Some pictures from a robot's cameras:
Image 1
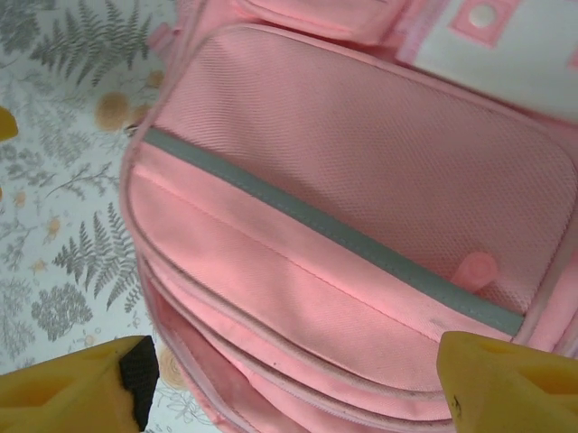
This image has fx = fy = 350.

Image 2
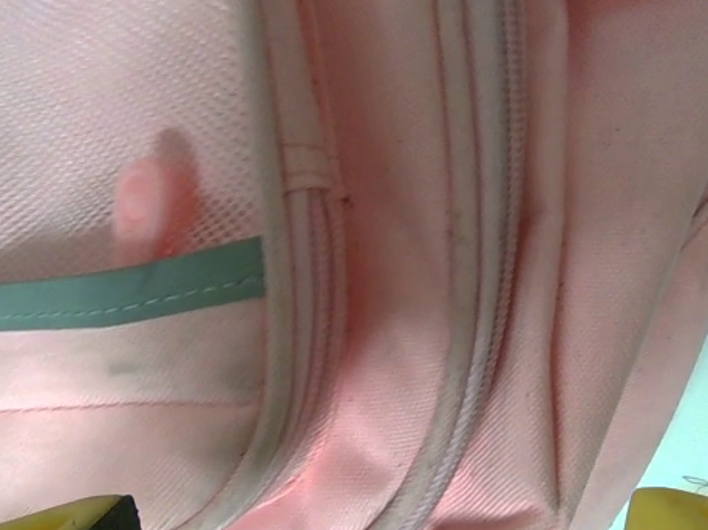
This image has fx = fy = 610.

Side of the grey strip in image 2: left.
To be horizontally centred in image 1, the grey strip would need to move left.
